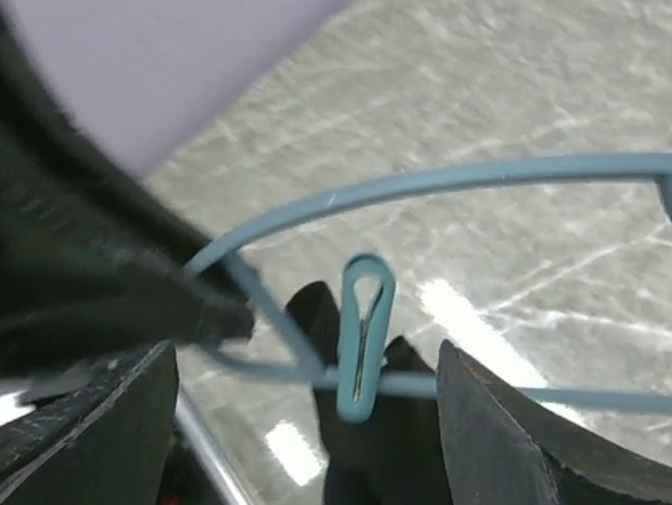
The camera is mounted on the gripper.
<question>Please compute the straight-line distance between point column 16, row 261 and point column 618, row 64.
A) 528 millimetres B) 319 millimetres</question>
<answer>A) 528 millimetres</answer>
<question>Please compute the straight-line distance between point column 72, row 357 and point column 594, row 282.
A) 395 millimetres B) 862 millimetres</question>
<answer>A) 395 millimetres</answer>
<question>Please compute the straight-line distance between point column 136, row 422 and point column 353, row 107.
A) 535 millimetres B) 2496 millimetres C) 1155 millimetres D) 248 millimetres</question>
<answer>A) 535 millimetres</answer>
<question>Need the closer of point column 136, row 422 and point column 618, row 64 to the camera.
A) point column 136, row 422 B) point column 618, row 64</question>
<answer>A) point column 136, row 422</answer>
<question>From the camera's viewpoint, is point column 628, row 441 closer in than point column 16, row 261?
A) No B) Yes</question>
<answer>A) No</answer>
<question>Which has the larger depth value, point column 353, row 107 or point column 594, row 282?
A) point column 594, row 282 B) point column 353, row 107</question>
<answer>B) point column 353, row 107</answer>
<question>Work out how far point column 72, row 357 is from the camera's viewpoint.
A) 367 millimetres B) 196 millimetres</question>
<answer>B) 196 millimetres</answer>
